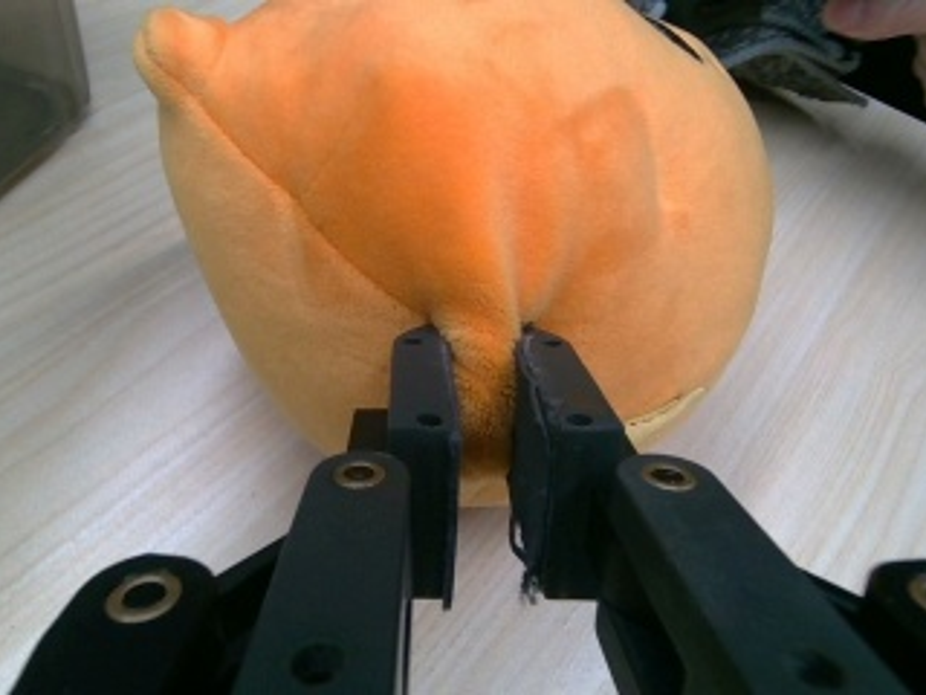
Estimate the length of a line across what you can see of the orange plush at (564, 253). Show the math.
Physical size ~ 11.9 cm
Opposite edges: (195, 253), (765, 253)
Size in the image = 765 - 195 = 570 px
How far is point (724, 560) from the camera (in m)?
0.057
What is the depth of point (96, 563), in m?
0.149
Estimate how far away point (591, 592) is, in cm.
8.1
